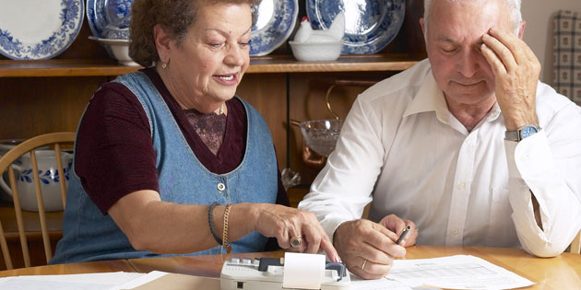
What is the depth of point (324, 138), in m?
2.736
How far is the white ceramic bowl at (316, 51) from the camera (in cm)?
260.9
